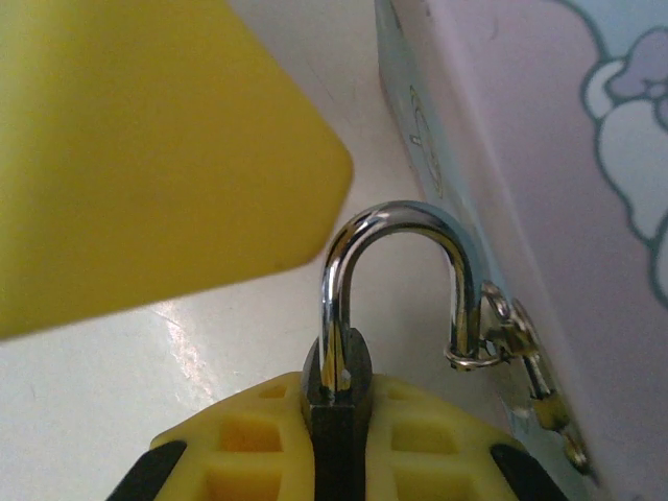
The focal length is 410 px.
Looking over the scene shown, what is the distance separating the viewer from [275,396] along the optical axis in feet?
0.266

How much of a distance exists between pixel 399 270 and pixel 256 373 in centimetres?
5.2

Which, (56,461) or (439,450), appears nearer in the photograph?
(439,450)

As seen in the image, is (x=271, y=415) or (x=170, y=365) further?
(x=170, y=365)

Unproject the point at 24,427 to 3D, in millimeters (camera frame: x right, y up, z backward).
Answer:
(-101, -58, -134)

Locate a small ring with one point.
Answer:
(472, 355)

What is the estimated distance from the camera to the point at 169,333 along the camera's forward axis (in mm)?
128

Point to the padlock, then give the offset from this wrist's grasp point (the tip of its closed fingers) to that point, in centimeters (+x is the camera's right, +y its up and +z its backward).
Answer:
[336,386], offset (-0.1, 1.0, 2.4)

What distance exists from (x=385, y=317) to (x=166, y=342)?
0.069 metres

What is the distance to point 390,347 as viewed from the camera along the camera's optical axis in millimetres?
117

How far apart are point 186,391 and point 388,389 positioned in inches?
2.86

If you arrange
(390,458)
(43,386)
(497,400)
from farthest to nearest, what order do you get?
(43,386) > (497,400) > (390,458)

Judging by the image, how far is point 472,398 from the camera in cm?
11.3

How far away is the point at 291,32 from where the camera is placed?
129mm

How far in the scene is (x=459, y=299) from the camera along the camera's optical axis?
0.069 meters

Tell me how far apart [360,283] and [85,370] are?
94mm

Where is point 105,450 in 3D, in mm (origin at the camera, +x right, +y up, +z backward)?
(-72, -63, -129)

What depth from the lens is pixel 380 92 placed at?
123 mm

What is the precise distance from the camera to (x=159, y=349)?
12.8cm
